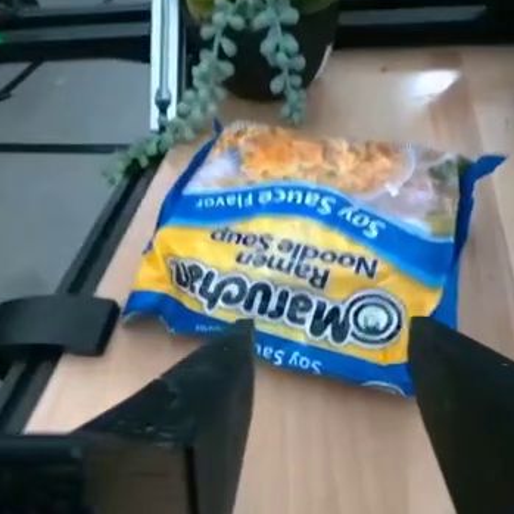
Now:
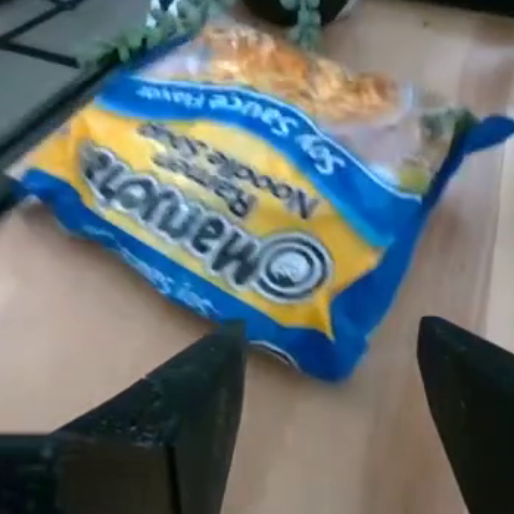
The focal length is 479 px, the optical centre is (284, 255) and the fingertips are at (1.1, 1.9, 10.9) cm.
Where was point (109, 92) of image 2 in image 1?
[175, 211]
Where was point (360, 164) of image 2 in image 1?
[396, 222]
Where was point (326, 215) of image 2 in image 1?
[386, 271]
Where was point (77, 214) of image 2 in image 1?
[185, 318]
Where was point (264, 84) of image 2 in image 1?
[295, 173]
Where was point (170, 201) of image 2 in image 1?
[262, 290]
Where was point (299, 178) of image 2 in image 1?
[355, 246]
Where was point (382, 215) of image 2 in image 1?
[429, 260]
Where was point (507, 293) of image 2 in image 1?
out of view
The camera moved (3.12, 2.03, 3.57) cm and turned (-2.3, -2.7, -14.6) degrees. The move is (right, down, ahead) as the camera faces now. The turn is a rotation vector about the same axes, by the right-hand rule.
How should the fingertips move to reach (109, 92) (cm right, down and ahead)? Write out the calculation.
In image 1: (175, 211)
Lens distortion: small
Corrected for the turn = (175, 211) rotated by (2.3, 2.7, 14.6) degrees = (215, 169)
Parallax in x = 215 - 109 = 106 px
Pixels from centre = 215 - 284 = -69 px
Depth = (focal length * move right - pixels from centre * move ahead) / parallax = (479 * 3.12 - (-69) * 3.57) / 106 = (1494.48 - (-246.33)) / 106 = 1740.81 / 106 = 16.4 cm
Right of the camera = (x - centre x) * depth / focal length = (109 - 284) * 16.4 / 479 = -6.0 cm
Down from the camera = (y - centre y) * depth / focal length = (92 - 255) * 16.4 / 479 = -5.6 cm
From the fingertips = (right, down, depth) - fingertips = (-6.0, -5.6, 16.4) - (1.1, 1.9, 10.9) = (-7.1, -7.5, 5.5) cm
If I closed now, would that point be between the fingertips? no
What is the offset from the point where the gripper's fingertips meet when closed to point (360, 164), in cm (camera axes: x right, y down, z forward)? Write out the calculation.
In image 1: (396, 222)
Lens distortion: small
Corrected for the turn = (396, 222) rotated by (2.3, 2.7, 14.6) degrees = (427, 235)
Parallax in y = 235 - 164 = 71 px
Pixels from centre = 235 - 255 = -20 px
Depth = (focal length * move down - pixels from centre * move ahead) / parallax = (479 * 2.03 - (-20) * 3.57) / 71 = (972.37 - (-71.4)) / 71 = 1043.77 / 71 = 14.7 cm
Right of the camera = (x - centre x) * depth / focal length = (360 - 284) * 14.7 / 479 = 2.3 cm
Down from the camera = (y - centre y) * depth / focal length = (164 - 255) * 14.7 / 479 = -2.8 cm
From the fingertips = (right, down, depth) - fingertips = (2.3, -2.8, 14.7) - (1.1, 1.9, 10.9) = (1.2, -4.7, 3.8) cm
If I closed now, would that point be between the fingertips? no
